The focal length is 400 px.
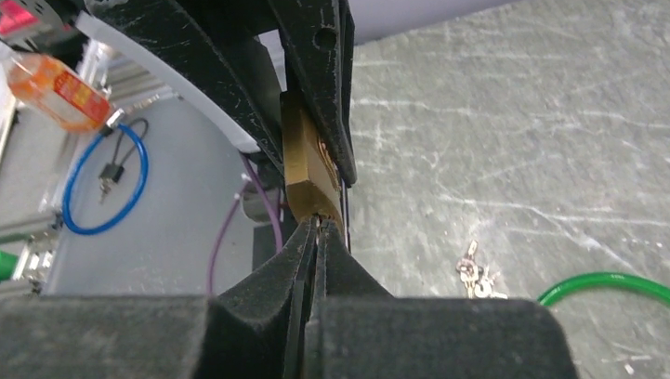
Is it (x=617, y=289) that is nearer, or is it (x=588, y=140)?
(x=617, y=289)

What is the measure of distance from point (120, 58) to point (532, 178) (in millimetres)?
883

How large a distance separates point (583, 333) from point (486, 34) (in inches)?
16.79

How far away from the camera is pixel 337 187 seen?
17.1 cm

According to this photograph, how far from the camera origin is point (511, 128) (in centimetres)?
51.4

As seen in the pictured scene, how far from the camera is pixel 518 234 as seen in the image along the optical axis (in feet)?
1.48

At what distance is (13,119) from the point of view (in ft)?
8.21

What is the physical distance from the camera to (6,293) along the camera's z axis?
640 mm

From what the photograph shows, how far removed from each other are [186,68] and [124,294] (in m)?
0.56

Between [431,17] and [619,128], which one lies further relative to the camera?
[431,17]

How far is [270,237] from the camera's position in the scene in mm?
547

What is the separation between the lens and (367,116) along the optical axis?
599mm

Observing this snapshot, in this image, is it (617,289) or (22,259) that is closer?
(617,289)

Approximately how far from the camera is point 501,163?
49.8cm

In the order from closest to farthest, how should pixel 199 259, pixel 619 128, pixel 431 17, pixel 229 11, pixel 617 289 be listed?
pixel 229 11
pixel 617 289
pixel 619 128
pixel 199 259
pixel 431 17

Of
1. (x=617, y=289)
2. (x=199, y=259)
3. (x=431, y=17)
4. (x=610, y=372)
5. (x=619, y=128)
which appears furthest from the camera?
(x=431, y=17)

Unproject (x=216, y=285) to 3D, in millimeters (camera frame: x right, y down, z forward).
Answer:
(-159, 128, 541)

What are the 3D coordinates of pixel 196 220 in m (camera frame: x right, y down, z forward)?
(-0.207, 0.046, 0.605)

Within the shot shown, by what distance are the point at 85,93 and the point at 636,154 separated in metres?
0.87

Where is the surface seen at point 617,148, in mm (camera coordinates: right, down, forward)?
(327, -48, 461)

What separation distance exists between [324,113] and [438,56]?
51.4 cm

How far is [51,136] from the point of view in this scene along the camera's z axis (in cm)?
235.3

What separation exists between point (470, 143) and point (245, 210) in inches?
12.66
